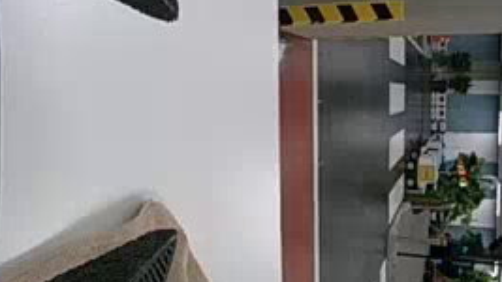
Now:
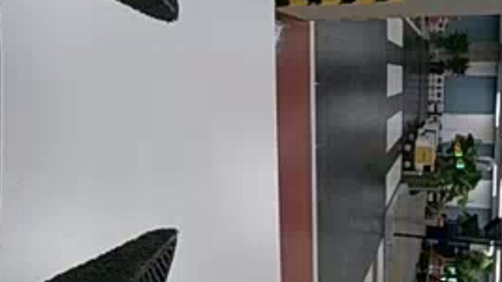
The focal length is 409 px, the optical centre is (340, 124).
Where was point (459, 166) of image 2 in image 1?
[462, 184]
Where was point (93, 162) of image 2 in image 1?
[102, 169]
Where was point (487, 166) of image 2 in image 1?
[491, 185]
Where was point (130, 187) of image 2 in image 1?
[137, 193]
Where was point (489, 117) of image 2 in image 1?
[492, 136]
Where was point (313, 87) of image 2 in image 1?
[315, 104]
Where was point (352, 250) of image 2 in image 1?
[354, 270]
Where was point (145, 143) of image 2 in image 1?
[152, 152]
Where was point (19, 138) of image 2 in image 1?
[35, 143]
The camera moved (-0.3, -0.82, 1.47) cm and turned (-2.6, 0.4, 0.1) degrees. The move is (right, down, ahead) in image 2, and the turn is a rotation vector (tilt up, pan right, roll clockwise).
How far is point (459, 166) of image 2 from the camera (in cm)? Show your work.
In image 1: (462, 184)
Lens distortion: small
With the camera's turn undone = (462, 184) rotated by (2.6, -0.4, -0.1) degrees = (458, 165)
Shift in x = 458 - 459 = -1 px, too small to triangulate
Depth: about 923.3 cm
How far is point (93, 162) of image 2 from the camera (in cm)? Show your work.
In image 1: (102, 169)
Lens distortion: small
With the camera's turn undone = (102, 169) rotated by (2.6, -0.4, -0.1) degrees = (99, 151)
Shift in y = 151 - 162 = -11 px
Pixels from centre = 151 - 124 = 27 px
Depth = (focal length * move down - pixels from centre * move ahead) / shift = (409 * (-0.82) - 27 * 1.47) / (-11) = (-335.38 - 39.69) / (-11) = -375.07 / (-11) = 34.1 cm
